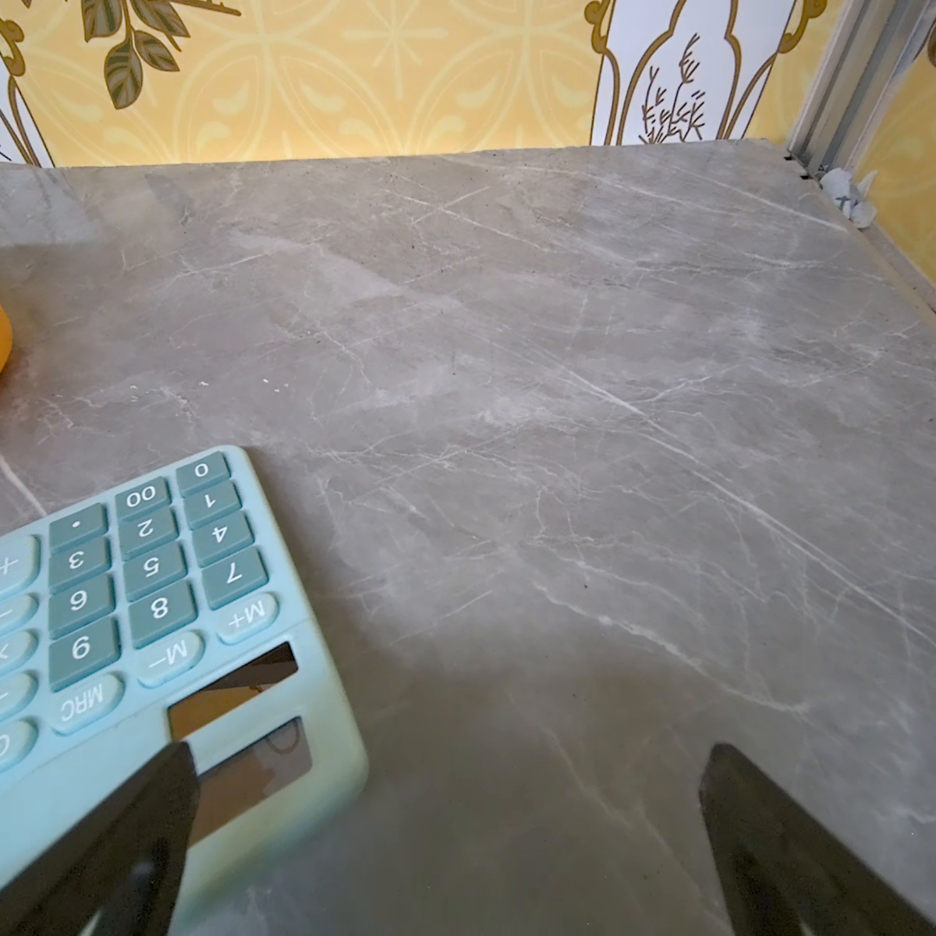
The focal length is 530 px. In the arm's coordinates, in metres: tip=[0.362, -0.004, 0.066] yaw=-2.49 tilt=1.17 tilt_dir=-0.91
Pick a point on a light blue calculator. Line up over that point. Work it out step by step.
Light blue calculator: pixel (124, 629)
Spot straight below the gripper: (445, 833)
Error right in the picture ≈ -0.093 m
Error up in the picture ≈ 0.042 m
Picture right, in the arm's axes = (cos(yaw), sin(yaw)) = (cos(-2.49), sin(-2.49)) = (-0.795, -0.606)
Picture up, in the arm's axes = (-sin(yaw), cos(yaw)) = (0.606, -0.795)
Move = error right * picture right + error up * picture up = -0.093 * (-0.795, -0.606) + 0.042 * (0.606, -0.795) = (0.099, 0.023) m
New position = tip + move = (0.362, -0.004) + (0.099, 0.023) = (0.461, 0.019) m
Length of the move = sqrt(0.099^2 + 0.023^2) = 0.102 m
Lined up to begin with (within 0.02 m)? 0.102 >= 0.02, so no
